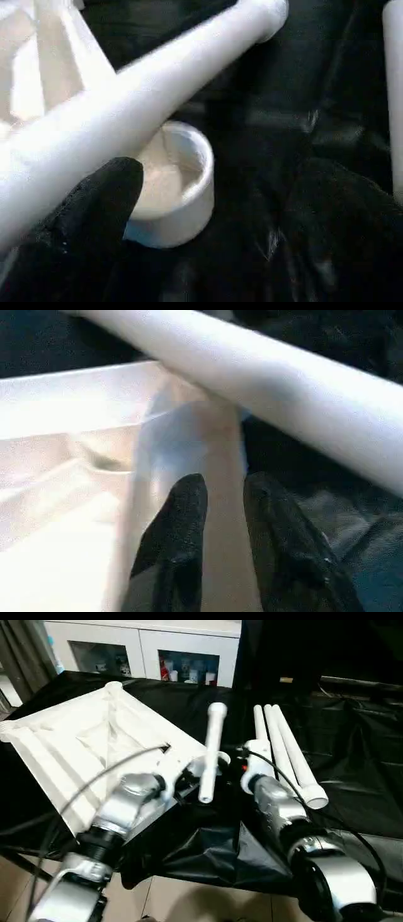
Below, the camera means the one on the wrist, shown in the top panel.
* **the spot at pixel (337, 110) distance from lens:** 8.0 inches
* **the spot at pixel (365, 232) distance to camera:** 2.6 inches
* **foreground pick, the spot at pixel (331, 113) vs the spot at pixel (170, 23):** the spot at pixel (331, 113)
